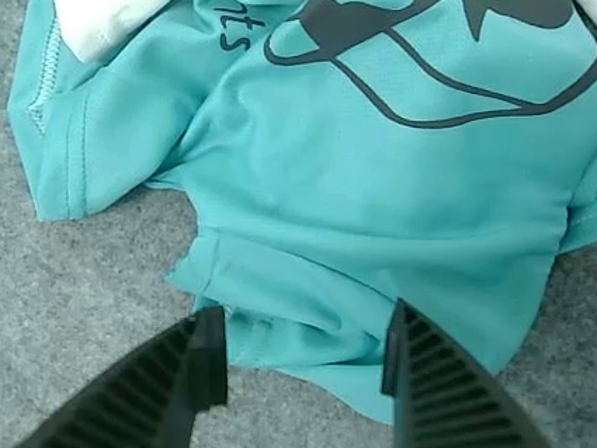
how far between the point at (249, 166) and the point at (318, 204)
Give it in m. No need to be exact. Answer: The real-world distance between the point at (249, 166) and the point at (318, 204) is approximately 0.03 metres.
What is the depth value of the point at (249, 166) (m)? No need to be exact. Answer: The range from the camera to the point at (249, 166) is 0.24 metres.
What depth does the camera see the point at (443, 295) at (m)? No need to be exact. Answer: The point at (443, 295) sits 0.23 metres from the camera.
Is the gap between the camera and the point at (163, 103) smaller than 0.09 metres? True or false? Answer: false
Distance of the point at (375, 211) from the lens (m)? No need to be exact. Answer: Relative to the camera, the point at (375, 211) sits at a depth of 0.23 metres.
